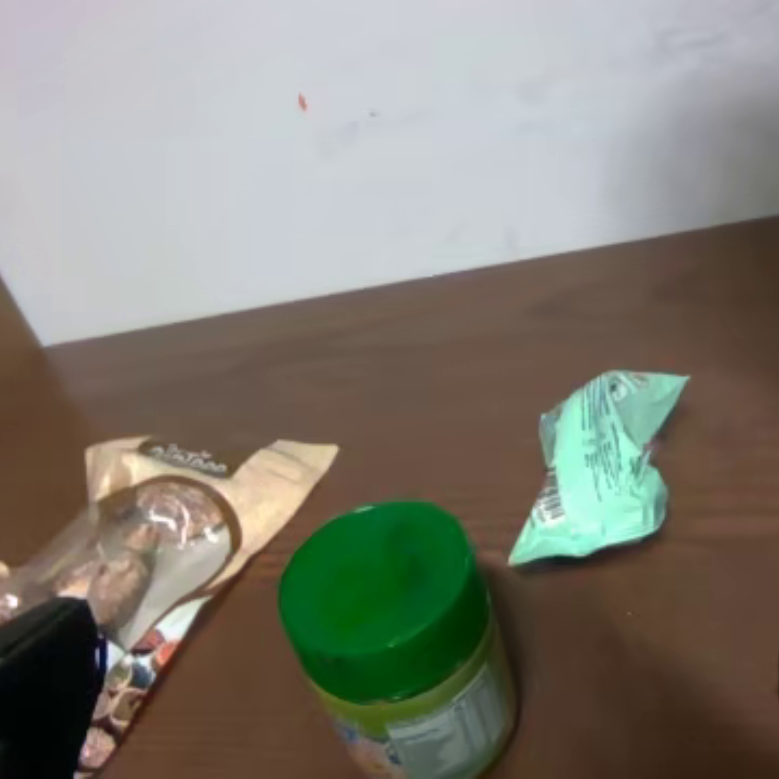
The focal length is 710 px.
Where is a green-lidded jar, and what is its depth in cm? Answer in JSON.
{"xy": [386, 615], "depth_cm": 21.3}
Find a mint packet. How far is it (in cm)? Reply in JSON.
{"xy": [602, 496], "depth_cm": 29.3}
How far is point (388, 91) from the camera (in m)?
0.555
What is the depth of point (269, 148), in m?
0.590
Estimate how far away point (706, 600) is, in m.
0.286
